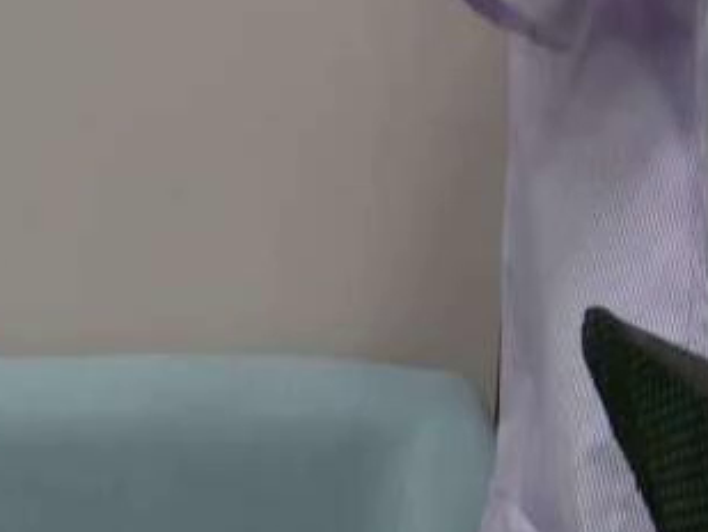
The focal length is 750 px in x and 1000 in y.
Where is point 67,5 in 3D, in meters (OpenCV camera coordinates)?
(-0.288, -0.197, 0.736)

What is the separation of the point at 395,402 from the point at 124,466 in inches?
10.51

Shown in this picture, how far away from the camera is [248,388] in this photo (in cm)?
74.3

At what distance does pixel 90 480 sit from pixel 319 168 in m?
0.331

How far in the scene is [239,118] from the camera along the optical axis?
777mm

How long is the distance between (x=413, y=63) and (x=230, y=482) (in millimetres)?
367

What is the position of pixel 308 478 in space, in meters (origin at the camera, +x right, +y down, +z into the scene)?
(-0.044, 0.149, 0.706)

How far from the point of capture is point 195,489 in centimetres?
69.0

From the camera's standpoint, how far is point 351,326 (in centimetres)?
81.2

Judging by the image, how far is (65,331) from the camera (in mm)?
763

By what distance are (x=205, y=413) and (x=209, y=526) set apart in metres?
0.083

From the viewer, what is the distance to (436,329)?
826 millimetres

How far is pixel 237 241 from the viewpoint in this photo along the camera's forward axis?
786 mm

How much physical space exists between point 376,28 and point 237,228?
0.206 metres

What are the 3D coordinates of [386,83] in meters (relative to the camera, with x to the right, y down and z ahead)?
(0.029, -0.138, 0.799)

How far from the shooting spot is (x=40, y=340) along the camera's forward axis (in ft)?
2.484

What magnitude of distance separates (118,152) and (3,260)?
0.488 feet

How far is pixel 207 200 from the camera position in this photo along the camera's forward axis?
0.778m
